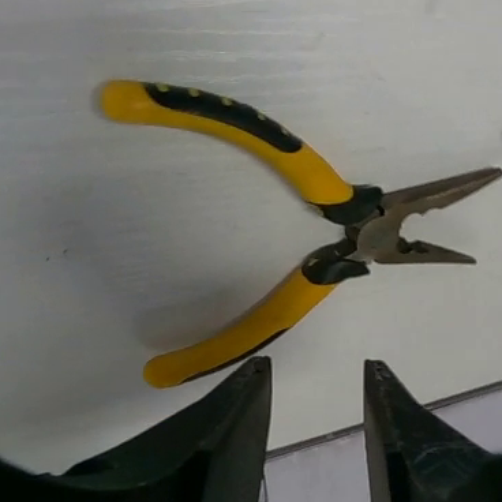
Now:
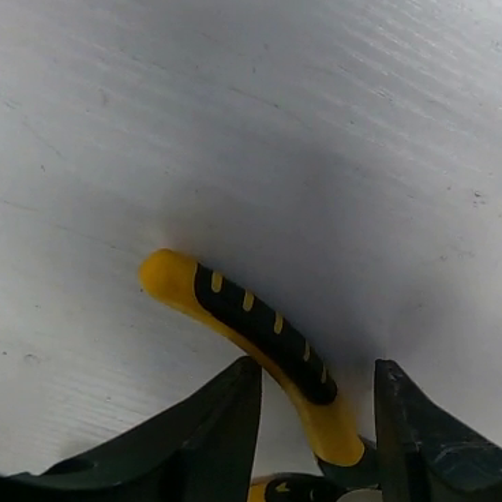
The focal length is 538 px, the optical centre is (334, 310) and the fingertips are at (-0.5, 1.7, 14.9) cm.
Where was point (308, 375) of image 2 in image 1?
[269, 131]
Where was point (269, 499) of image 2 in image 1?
[307, 274]
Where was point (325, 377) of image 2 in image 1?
[285, 130]
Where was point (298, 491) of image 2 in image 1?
[325, 256]
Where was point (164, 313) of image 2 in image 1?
[126, 129]
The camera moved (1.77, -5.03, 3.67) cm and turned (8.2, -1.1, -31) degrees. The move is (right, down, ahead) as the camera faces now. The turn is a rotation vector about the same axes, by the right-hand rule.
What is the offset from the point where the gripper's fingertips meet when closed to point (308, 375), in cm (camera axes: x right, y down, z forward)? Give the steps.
Match in image 1: (269, 131)
Lens distortion: small
With the camera's turn undone = (269, 131) rotated by (-8.2, 1.1, 31) degrees = (359, 205)
Parallax in y = 205 - 375 = -170 px
Pixels from centre = 205 - 310 = -105 px
Depth = (focal length * move down - pixels from centre * move ahead) / parallax = (538 * (-5.03) - (-105) * 3.67) / (-170) = (-2706.14 - (-385.35)) / (-170) = -2320.79 / (-170) = 13.7 cm
Right of the camera = (x - centre x) * depth / focal length = (308 - 334) * 13.7 / 538 = -0.7 cm
Down from the camera = (y - centre y) * depth / focal length = (375 - 310) * 13.7 / 538 = 1.7 cm
From the fingertips = (right, down, depth) - fingertips = (-0.7, 1.7, 13.7) - (-0.5, 1.7, 14.9) = (-0.2, 0.0, -1.2) cm
Between the fingers? maybe
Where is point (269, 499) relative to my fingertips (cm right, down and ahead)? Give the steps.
Match in image 1: (307, 274)
Lens distortion: small
With the camera's turn undone = (307, 274) rotated by (-8.2, 1.1, 31) degrees = (319, 341)
Parallax in y = 341 - 499 = -158 px
Pixels from centre = 341 - 310 = 31 px
Depth = (focal length * move down - pixels from centre * move ahead) / parallax = (538 * (-5.03) - 31 * 3.67) / (-158) = (-2706.14 - 113.77) / (-158) = -2819.91 / (-158) = 17.8 cm
Right of the camera = (x - centre x) * depth / focal length = (269 - 334) * 17.8 / 538 = -2.2 cm
Down from the camera = (y - centre y) * depth / focal length = (499 - 310) * 17.8 / 538 = 6.3 cm
From the fingertips = (right, down, depth) - fingertips = (-2.2, 6.3, 17.8) - (-0.5, 1.7, 14.9) = (-1.7, 4.6, 2.9) cm
Between the fingers? no
